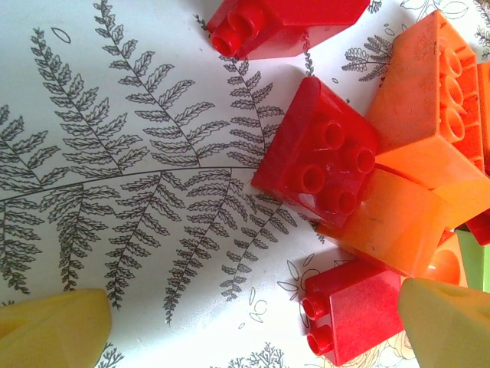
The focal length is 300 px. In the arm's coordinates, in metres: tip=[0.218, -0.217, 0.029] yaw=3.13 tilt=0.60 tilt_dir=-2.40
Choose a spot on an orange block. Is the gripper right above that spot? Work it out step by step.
Orange block: at (424, 111)
Spot straight below the gripper: (230, 275)
Gap right in the picture ≈ 0.060 m
Gap up in the picture ≈ 0.058 m
Picture right, in the arm's axes = (cos(yaw), sin(yaw)) = (cos(3.13), sin(3.13)) = (-1.000, 0.012)
Picture up, in the arm's axes = (-sin(yaw), cos(yaw)) = (-0.012, -1.000)
Move = gap right × picture right + gap up × picture up = 0.060 × (-1.000, 0.012) + 0.058 × (-0.012, -1.000) = (-0.061, -0.057) m
Goal = tip + move = (0.218, -0.217) + (-0.061, -0.057) = (0.157, -0.274) m
Length of the move = √((-0.061)² + (-0.057)²) = 0.083 m
Lined up (within 0.02 m)? 0.083 ≥ 0.02, so no
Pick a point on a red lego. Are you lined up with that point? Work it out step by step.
Red lego: at (250, 30)
Spot straight below the gripper: (230, 275)
Gap right in the picture ≈ -0.003 m
Gap up in the picture ≈ 0.077 m
Picture right, in the arm's axes = (cos(yaw), sin(yaw)) = (cos(3.13), sin(3.13)) = (-1.000, 0.012)
Picture up, in the arm's axes = (-sin(yaw), cos(yaw)) = (-0.012, -1.000)
Move = gap right × picture right + gap up × picture up = -0.003 × (-1.000, 0.012) + 0.077 × (-0.012, -1.000) = (0.002, -0.077) m
Goal = tip + move = (0.218, -0.217) + (0.002, -0.077) = (0.220, -0.294) m
Length of the move = √(0.002² + (-0.077)²) = 0.077 m
Lined up (within 0.02 m)? 0.077 ≥ 0.02, so no
